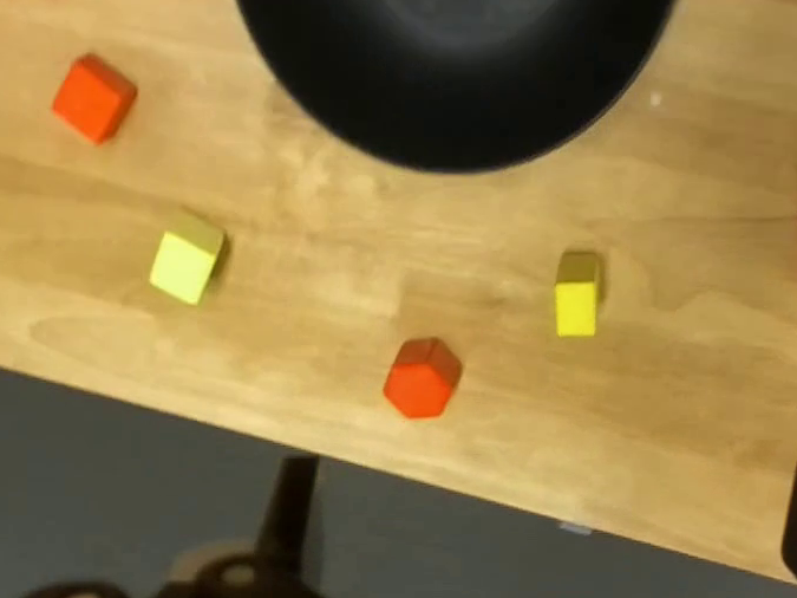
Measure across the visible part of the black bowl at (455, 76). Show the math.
Physical span ≈ 14.2 cm
Edges: (278, 78), (633, 78)
Span in the image = 633 - 278 = 355 px
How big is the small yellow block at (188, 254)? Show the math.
Physical span ≈ 4.3 cm
Edges: (169, 293), (205, 221)
Span in the image = √((205 - 169)² + (293 - 221)²) = 80 px
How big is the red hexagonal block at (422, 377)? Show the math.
Physical span ≈ 4.5 cm
Edges: (404, 415), (441, 341)
Span in the image = √((441 - 404)² + (415 - 341)²) = 83 px
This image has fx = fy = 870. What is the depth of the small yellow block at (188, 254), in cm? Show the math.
Depth = focal length × physical span / span in the image = 870 × 4.3 / 80 = 46.8 cm
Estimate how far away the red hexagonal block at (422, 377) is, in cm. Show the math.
Depth = focal length × physical span / span in the image = 870 × 4.5 / 83 = 47.2 cm
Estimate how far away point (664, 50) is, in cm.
37.9
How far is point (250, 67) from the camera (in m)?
0.421
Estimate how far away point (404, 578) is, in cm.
97.6
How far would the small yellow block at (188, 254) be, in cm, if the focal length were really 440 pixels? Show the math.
Depth = focal length × physical span / span in the image = 440 × 4.3 / 80 = 23.6 cm
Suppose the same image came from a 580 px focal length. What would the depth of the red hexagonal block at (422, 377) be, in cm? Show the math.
Depth = focal length × physical span / span in the image = 580 × 4.5 / 83 = 31.4 cm
